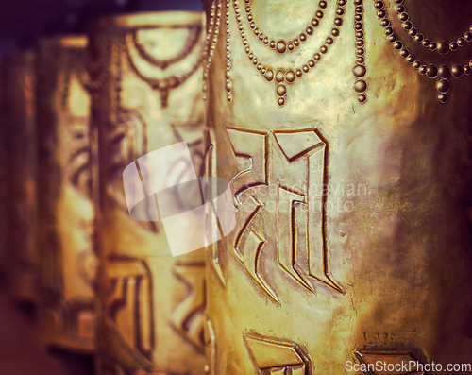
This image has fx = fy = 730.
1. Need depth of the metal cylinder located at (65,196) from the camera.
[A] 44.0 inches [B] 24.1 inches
[A] 44.0 inches
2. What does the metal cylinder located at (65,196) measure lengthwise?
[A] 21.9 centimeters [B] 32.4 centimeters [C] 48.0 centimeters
[C] 48.0 centimeters
